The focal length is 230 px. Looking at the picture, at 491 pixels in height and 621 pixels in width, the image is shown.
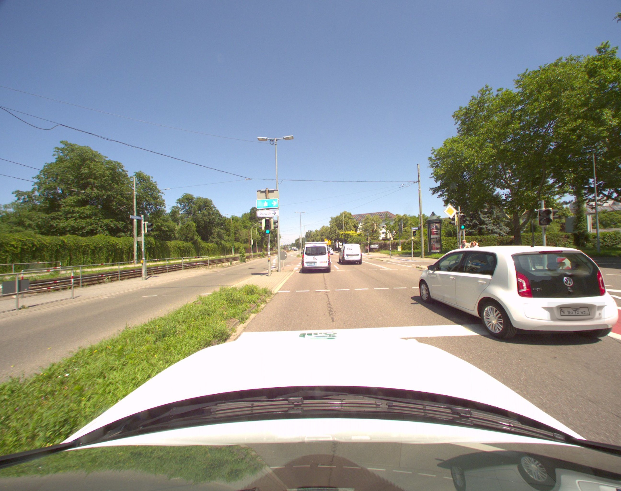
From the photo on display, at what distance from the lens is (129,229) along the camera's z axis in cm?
3073

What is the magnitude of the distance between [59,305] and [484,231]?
2195 inches

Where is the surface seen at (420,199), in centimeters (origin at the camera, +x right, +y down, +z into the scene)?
(1225, -505, 2682)

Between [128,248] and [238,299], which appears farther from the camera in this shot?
[128,248]

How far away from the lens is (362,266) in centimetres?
1743

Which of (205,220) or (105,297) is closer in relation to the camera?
(105,297)

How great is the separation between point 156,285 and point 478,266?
40.8 feet

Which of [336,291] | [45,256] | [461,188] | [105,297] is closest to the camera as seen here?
[336,291]

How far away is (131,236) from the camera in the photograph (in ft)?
100.0

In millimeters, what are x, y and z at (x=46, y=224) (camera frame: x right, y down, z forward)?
(-32947, -2399, 28561)

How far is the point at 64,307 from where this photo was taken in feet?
22.5

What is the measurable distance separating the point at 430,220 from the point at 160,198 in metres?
34.6

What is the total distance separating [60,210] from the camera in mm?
30232

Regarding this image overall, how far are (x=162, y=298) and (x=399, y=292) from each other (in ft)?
25.6

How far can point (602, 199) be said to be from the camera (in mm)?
25627

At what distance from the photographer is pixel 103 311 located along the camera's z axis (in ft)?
20.2

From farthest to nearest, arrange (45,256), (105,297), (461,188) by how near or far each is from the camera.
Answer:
(461,188)
(45,256)
(105,297)

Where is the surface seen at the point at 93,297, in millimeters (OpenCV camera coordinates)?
(-7912, 1866, 8300)

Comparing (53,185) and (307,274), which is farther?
(53,185)

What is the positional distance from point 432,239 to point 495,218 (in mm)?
27104

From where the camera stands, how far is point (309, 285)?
926 centimetres

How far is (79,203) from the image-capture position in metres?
27.7

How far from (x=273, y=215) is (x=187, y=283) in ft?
17.6
